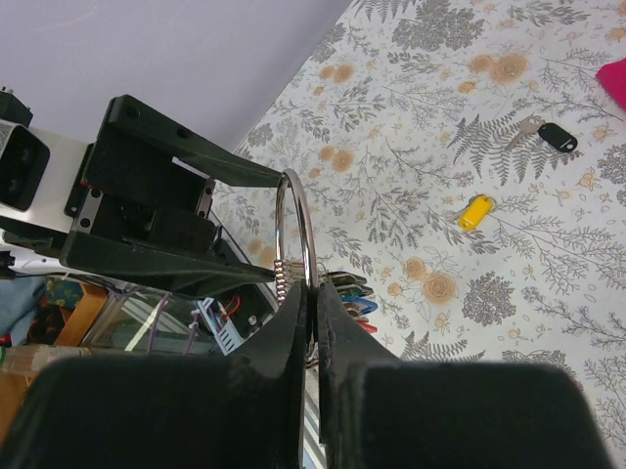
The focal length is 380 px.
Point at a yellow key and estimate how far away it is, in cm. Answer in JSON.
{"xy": [481, 205], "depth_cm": 47.1}
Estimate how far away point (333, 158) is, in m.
0.635
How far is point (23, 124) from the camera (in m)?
0.202
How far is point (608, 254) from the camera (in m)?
0.389
